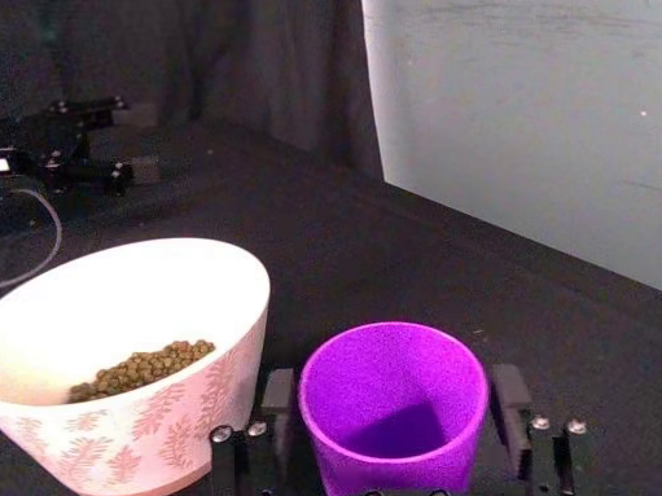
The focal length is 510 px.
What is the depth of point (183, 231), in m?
0.494
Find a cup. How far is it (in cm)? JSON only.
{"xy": [391, 394], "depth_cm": 17.2}
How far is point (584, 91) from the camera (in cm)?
65.7
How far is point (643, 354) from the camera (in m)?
0.297
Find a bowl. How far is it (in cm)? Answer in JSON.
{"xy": [135, 446], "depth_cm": 19.3}
